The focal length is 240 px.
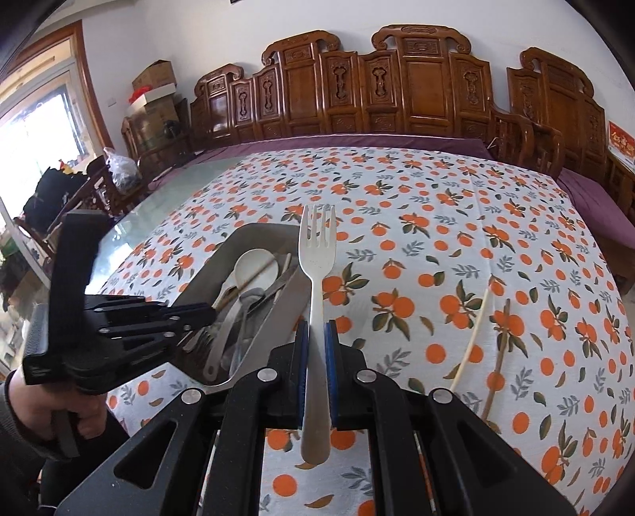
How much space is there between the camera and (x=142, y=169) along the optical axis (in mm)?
1370

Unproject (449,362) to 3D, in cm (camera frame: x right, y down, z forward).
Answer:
(12.5, 8.9, 19.3)

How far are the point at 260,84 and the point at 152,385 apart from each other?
65.85 inches

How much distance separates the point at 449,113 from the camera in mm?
899

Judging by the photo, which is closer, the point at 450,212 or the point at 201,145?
the point at 450,212

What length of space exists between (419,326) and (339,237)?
178 millimetres

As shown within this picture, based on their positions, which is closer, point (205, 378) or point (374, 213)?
point (205, 378)

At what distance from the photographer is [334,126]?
1206 mm

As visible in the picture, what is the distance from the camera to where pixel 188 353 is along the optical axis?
0.798ft

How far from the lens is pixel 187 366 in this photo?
0.768 feet

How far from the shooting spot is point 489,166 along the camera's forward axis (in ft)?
1.527

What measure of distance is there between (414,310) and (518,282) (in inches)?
6.14

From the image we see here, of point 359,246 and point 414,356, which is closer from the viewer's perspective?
point 414,356

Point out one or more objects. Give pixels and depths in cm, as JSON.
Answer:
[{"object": "orange-print tablecloth", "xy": [456, 238], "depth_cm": 30.9}, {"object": "white fork", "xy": [316, 278], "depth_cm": 15.1}]

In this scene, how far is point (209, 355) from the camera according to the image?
0.784 ft

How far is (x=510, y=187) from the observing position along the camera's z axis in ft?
1.264

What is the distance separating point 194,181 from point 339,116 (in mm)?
882

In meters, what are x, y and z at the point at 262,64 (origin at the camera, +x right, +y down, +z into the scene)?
(-0.352, -1.330, 1.161)
